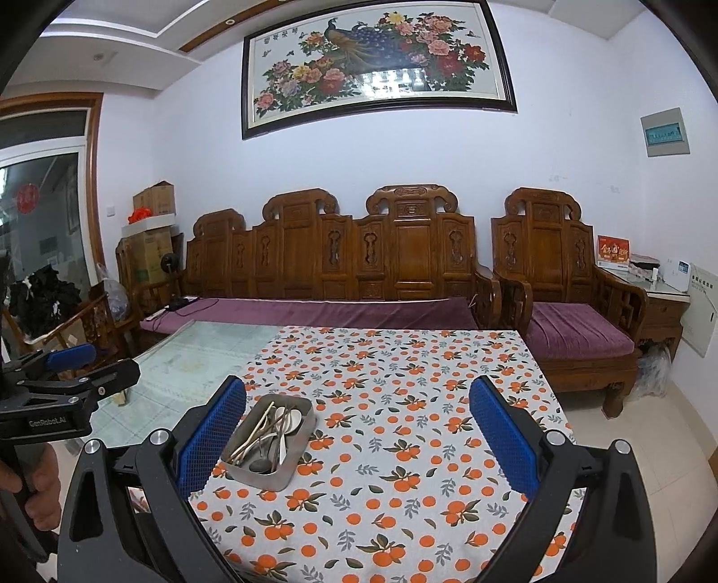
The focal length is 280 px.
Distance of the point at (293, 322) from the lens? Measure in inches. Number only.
52.8

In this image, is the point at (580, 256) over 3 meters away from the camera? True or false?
false

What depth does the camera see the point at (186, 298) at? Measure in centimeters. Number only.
185.3

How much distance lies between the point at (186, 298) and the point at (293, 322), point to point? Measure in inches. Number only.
44.7

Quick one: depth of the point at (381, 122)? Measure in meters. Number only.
1.385

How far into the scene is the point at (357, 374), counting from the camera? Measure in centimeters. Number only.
70.4

